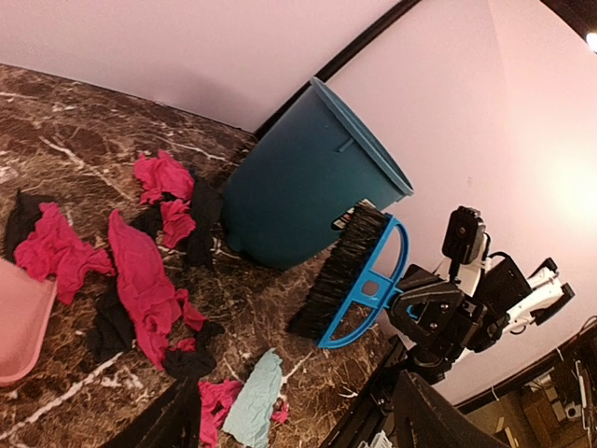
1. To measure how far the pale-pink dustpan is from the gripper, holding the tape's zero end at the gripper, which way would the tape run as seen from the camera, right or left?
Left
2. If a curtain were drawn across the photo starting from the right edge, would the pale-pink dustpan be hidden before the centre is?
No
